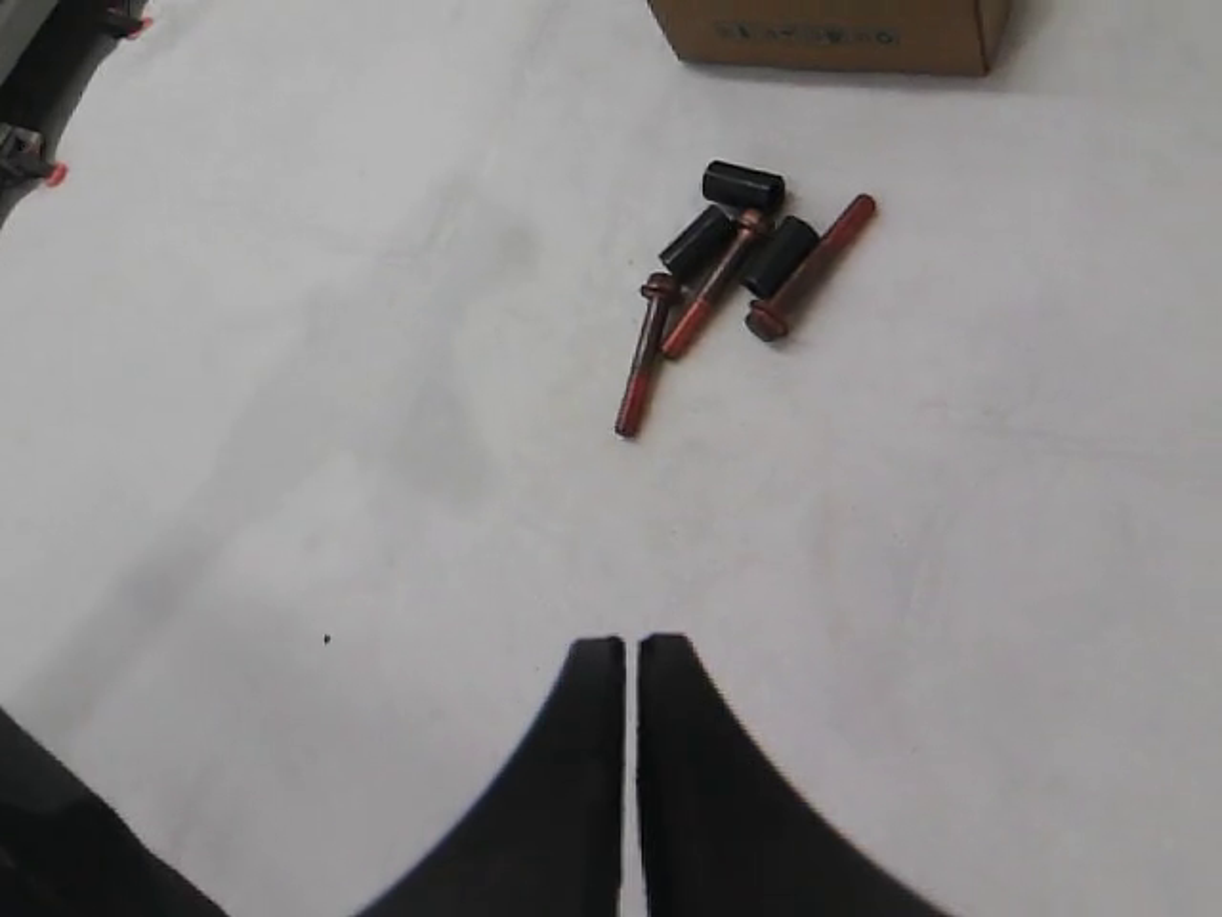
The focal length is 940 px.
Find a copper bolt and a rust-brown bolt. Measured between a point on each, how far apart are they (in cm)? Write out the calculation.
Copper bolt: at (770, 316), depth ≈ 38.2 cm
Rust-brown bolt: at (753, 224), depth ≈ 40.4 cm
Gap across the image ≈ 4.2 cm
Depth gap = 40.4 - 38.2 = 2.2 cm
Total distance = sqrt(gap across the image^2 + depth gap^2) = sqrt(4.2^2 + 2.2^2) = 4.7 cm
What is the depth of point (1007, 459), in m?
0.334
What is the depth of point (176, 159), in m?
0.629
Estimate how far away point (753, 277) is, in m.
0.390
